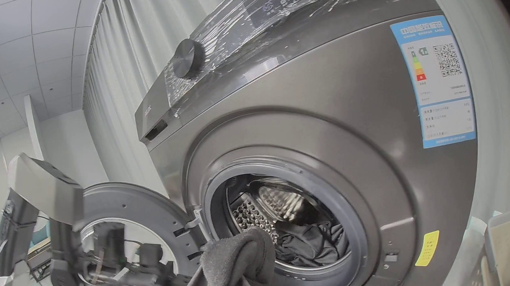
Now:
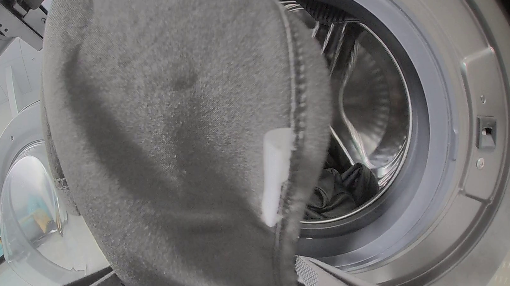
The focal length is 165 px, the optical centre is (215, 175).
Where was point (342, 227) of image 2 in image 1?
[321, 275]
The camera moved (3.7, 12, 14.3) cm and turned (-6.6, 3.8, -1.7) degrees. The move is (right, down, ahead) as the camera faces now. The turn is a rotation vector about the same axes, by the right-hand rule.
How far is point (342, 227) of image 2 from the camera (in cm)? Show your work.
In image 1: (321, 275)
Lens distortion: too large to triangulate
Depth: about 17.9 cm
